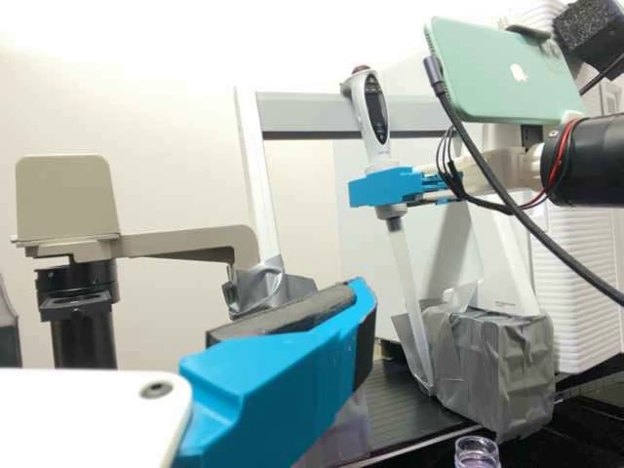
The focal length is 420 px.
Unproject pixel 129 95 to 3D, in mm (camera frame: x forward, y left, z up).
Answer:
(1030, 438, 335)

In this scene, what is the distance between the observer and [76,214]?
0.345 metres

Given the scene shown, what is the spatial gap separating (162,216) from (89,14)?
506 millimetres

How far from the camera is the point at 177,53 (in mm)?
1067

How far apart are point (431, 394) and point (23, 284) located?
2.974 feet

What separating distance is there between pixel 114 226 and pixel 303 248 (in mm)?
823

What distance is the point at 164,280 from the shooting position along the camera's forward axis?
1061 millimetres

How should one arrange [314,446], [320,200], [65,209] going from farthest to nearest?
[320,200], [314,446], [65,209]

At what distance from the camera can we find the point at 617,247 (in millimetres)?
555

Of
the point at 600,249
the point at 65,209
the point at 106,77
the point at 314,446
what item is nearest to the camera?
the point at 65,209

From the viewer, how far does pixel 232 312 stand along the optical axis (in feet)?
1.317

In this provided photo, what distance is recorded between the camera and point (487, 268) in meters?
0.501

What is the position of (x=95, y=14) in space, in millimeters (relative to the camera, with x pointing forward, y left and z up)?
(1018, 514, 523)

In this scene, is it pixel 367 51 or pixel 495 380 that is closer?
pixel 495 380

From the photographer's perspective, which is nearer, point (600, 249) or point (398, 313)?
point (600, 249)

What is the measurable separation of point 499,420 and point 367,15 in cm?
112.1

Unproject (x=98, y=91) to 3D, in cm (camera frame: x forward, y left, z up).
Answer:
(101.1, 50.1, 33.8)

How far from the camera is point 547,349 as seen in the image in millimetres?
476

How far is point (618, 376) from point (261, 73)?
99.3cm

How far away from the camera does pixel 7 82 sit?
0.960 metres

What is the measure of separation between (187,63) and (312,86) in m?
0.326

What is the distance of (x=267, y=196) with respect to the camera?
0.414 metres

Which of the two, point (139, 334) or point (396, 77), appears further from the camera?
point (139, 334)
